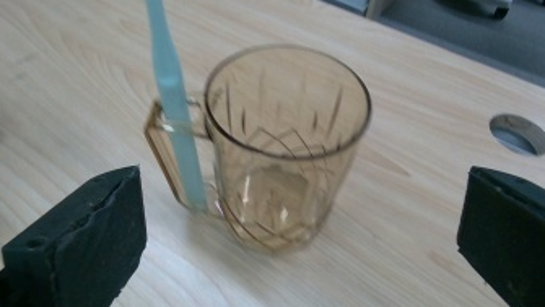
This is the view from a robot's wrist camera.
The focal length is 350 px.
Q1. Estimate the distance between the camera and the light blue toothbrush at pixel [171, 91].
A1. 164 millimetres

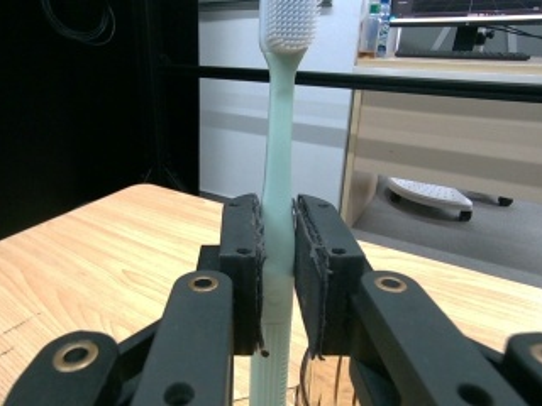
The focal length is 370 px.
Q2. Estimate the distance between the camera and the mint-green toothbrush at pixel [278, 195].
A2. 101 millimetres

